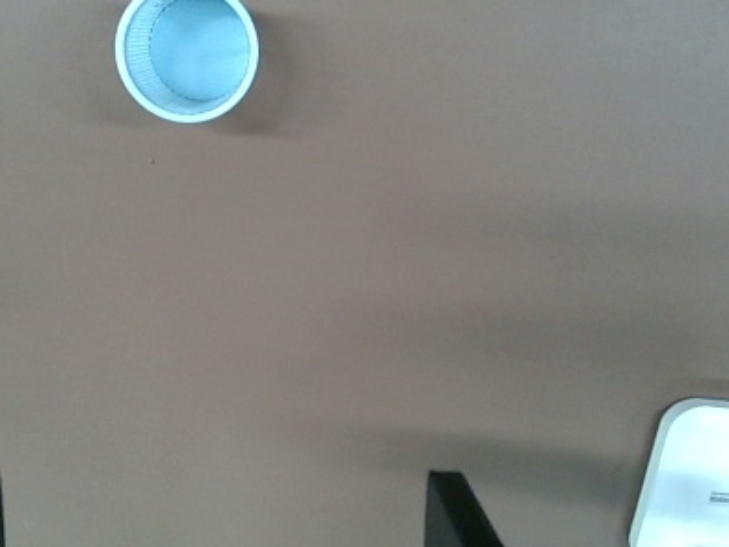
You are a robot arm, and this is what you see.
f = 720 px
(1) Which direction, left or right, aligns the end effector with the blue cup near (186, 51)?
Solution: left
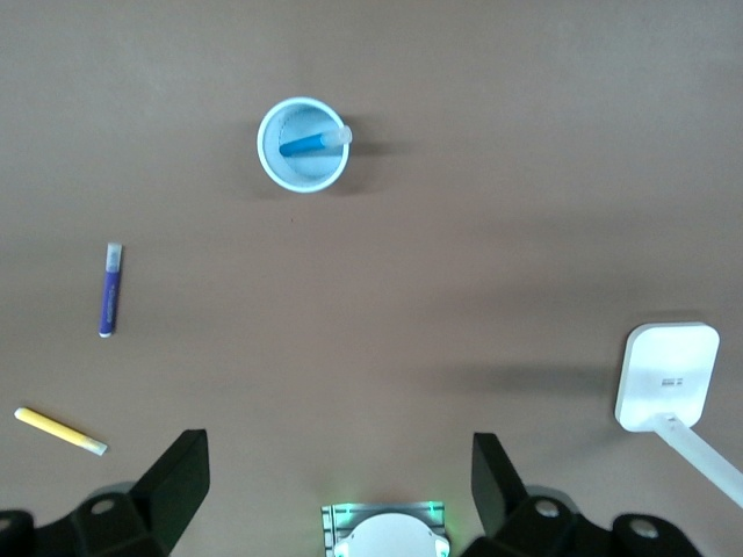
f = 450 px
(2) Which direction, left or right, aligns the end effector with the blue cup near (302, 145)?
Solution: left
